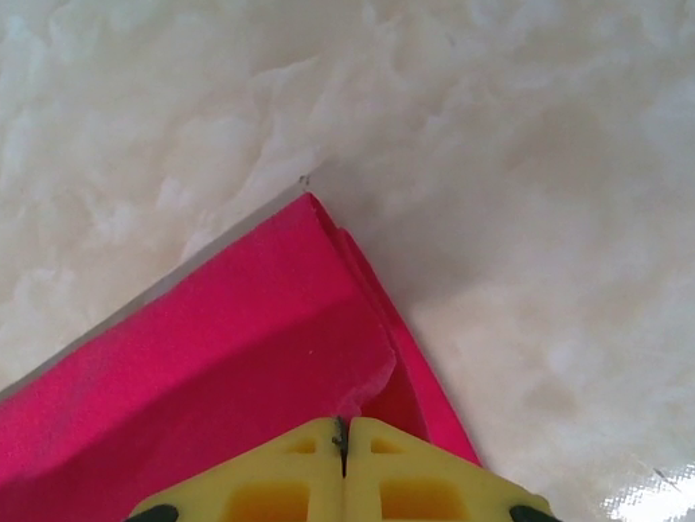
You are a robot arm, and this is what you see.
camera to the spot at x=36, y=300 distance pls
Maybe 7.4 in.
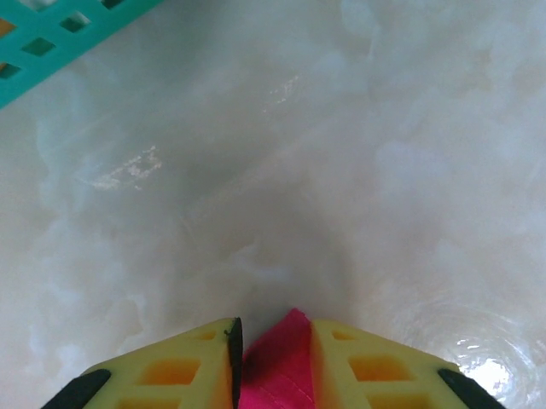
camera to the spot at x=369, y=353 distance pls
Maybe 2.8 in.
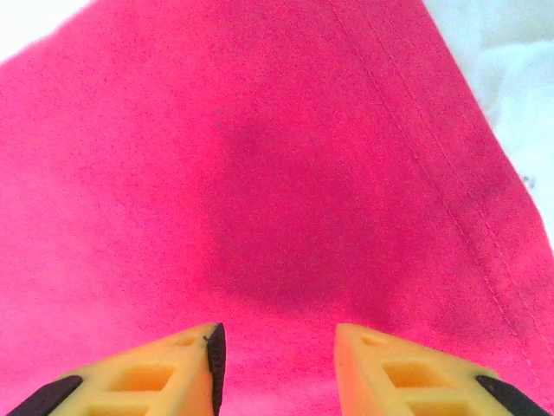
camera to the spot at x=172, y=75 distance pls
Maybe 4.2 in.
